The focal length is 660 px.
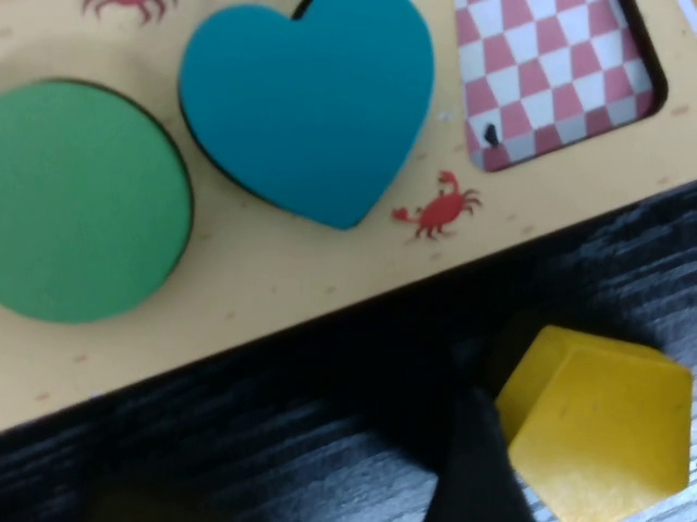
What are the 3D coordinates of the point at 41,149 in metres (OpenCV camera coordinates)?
(-0.042, -0.016, 0.090)

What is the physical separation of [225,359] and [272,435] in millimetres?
16

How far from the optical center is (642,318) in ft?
0.41

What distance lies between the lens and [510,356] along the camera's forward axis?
0.12m

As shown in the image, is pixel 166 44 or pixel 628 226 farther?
pixel 628 226

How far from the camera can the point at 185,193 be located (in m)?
0.10

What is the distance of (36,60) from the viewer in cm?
9.5

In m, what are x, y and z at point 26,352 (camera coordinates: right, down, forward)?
(-0.050, 0.013, 0.103)

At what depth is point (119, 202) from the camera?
93 millimetres

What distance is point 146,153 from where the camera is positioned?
0.09m

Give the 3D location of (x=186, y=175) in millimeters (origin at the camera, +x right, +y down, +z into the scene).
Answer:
(-24, -13, 96)

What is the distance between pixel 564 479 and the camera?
4.35 inches

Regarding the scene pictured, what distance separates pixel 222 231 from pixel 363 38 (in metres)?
0.04

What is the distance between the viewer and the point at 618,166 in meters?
0.11

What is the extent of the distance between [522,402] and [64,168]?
7.9 centimetres

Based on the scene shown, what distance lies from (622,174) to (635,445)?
0.149 ft

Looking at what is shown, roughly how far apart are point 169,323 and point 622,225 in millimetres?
82

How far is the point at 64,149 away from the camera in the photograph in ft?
0.30

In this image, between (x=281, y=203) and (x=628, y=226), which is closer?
(x=281, y=203)
